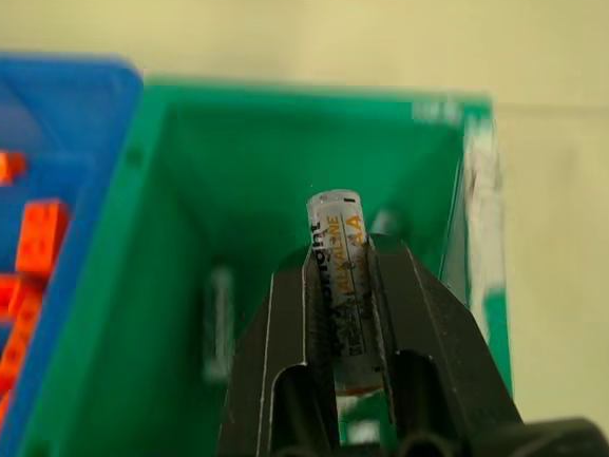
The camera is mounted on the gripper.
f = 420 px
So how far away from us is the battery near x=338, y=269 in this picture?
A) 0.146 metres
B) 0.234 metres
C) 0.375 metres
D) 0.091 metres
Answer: D) 0.091 metres
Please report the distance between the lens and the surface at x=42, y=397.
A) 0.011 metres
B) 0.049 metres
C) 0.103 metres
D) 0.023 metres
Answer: C) 0.103 metres
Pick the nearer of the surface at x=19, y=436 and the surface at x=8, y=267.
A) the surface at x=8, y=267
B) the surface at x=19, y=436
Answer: B) the surface at x=19, y=436
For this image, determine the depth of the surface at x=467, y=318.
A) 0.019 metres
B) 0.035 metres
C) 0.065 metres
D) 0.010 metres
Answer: C) 0.065 metres
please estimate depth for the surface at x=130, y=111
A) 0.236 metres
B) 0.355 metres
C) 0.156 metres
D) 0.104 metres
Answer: C) 0.156 metres
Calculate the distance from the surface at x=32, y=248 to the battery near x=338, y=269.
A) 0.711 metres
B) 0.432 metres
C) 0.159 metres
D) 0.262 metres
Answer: C) 0.159 metres
